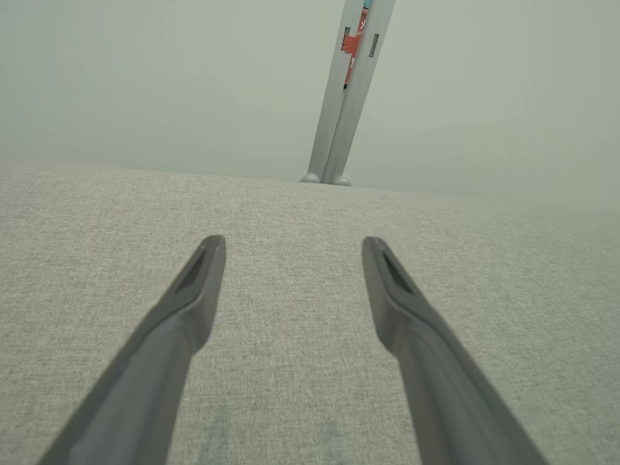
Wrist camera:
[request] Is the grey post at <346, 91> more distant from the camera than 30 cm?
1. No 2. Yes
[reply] 2
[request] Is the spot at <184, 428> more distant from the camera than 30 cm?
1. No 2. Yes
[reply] 1
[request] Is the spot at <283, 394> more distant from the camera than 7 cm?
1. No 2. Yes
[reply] 2
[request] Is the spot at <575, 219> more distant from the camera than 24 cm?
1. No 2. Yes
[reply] 2
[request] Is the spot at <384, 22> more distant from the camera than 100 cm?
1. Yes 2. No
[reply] 2
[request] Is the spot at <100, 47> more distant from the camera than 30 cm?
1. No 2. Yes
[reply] 2
